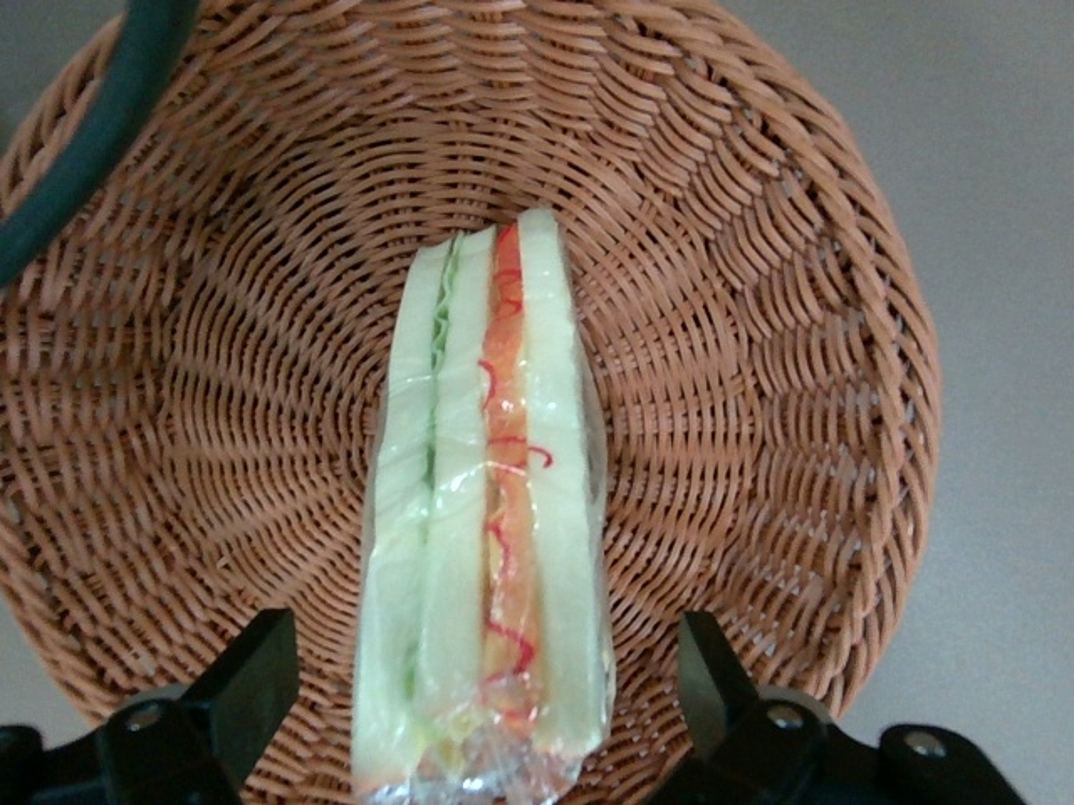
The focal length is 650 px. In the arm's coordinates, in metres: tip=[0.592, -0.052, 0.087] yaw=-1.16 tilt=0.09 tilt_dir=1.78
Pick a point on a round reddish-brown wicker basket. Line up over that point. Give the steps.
Round reddish-brown wicker basket: at (757, 337)
Going straight down, the gripper lands at: (493, 619)
Offset right in the picture ~ 0.079 m
Offset up in the picture ~ 0.068 m
Picture right, in the arm's axes = (cos(yaw), sin(yaw)) = (cos(-1.16), sin(-1.16)) = (0.399, -0.917)
Picture up, in the arm's axes = (-sin(yaw), cos(yaw)) = (0.917, 0.399)
Move = offset right * picture right + offset up * picture up = 0.079 * (0.399, -0.917) + 0.068 * (0.917, 0.399) = (0.094, -0.045) m
Goal = tip + move = (0.592, -0.052) + (0.094, -0.045) = (0.686, -0.097) m
Distance to move = sqrt(0.094**2 + (-0.045)**2) = 0.104 m
Lined up already (within 0.02 m)? 0.104 >= 0.02, so no
